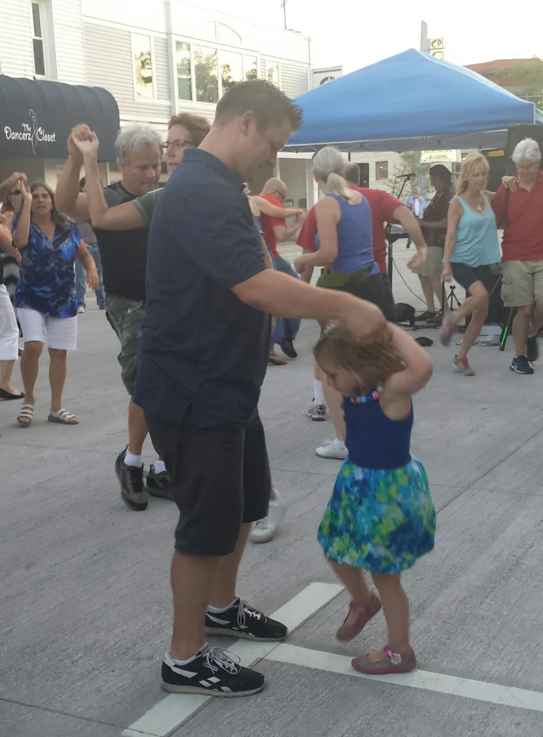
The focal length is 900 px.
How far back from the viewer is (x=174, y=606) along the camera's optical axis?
2.89 metres

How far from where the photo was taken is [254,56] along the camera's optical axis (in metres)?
32.0

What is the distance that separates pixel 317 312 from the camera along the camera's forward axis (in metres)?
2.45

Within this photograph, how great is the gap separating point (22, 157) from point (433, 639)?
2120cm

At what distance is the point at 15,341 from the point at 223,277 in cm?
541

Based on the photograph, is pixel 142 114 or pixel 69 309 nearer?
pixel 69 309

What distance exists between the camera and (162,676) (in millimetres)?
2936

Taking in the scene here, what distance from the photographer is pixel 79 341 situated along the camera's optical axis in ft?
35.3

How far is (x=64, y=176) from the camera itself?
163 inches

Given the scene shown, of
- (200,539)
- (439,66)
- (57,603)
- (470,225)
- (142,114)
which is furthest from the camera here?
(142,114)

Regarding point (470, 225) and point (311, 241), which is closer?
point (311, 241)

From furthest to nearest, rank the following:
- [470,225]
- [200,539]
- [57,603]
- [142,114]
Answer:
[142,114], [470,225], [57,603], [200,539]

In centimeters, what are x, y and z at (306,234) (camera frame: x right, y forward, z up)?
(24, 626, 93)

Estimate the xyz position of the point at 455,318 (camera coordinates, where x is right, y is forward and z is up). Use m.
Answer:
(1.50, 7.32, 0.41)

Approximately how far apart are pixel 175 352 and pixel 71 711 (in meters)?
1.19

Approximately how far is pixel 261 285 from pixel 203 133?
2.26 metres

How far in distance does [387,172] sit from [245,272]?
51.2m

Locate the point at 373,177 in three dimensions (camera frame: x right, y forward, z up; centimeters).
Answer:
(581, 5128, 1090)

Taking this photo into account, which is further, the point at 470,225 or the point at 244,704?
the point at 470,225

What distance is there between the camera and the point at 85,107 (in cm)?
2275

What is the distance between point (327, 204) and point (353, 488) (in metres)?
2.97

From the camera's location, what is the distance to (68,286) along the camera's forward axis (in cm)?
671

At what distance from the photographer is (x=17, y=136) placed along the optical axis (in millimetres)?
20875
